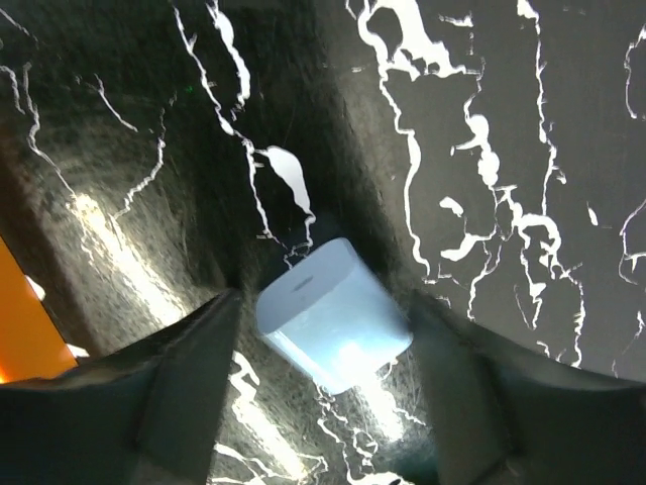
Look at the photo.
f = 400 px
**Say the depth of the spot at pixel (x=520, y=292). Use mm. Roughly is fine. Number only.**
182

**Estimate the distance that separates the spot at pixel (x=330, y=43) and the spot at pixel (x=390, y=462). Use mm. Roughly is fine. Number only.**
213

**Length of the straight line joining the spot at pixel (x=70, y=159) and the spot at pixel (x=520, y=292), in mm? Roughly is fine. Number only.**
186

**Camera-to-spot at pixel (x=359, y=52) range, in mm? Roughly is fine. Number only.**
122

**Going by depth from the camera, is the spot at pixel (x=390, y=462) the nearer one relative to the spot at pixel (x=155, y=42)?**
No.

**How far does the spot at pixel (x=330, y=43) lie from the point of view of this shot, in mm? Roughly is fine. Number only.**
119

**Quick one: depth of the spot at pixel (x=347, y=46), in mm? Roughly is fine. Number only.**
121

